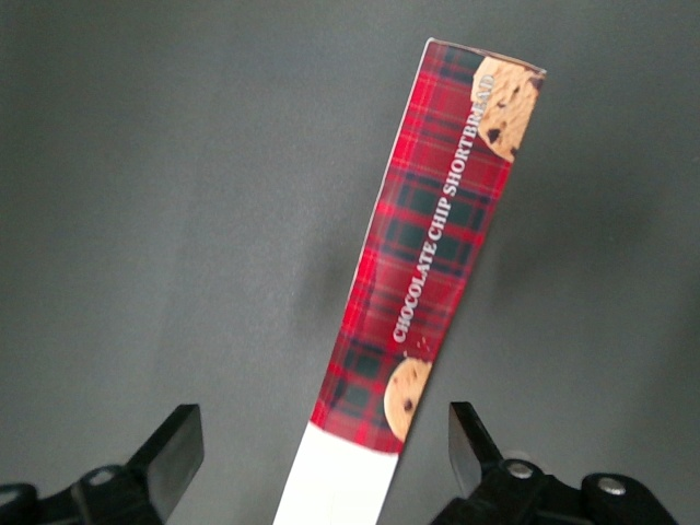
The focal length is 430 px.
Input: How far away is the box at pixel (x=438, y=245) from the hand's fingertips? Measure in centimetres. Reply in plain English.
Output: The box at pixel (x=438, y=245) lies roughly 8.1 cm from the fingertips.
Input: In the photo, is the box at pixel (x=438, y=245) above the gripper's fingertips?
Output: Yes.
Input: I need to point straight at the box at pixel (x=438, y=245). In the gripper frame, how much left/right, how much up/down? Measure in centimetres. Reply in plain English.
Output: In the gripper's frame, pointing the fingers straight at the box at pixel (x=438, y=245) calls for a shift of 4.9 cm right and 5.8 cm up.
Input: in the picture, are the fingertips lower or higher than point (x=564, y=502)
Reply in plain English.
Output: In the picture, the fingertips appear higher than point (x=564, y=502).
